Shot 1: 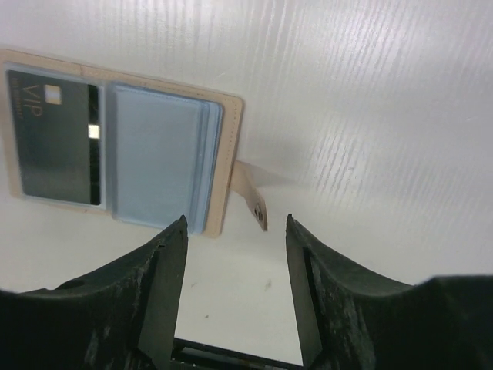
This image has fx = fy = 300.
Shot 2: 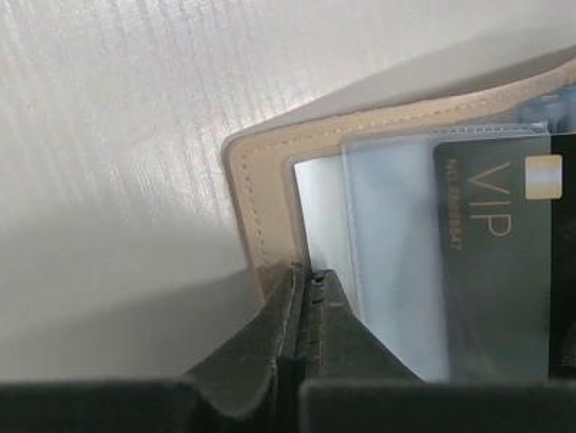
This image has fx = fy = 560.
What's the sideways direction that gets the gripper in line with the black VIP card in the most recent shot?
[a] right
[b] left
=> [a]
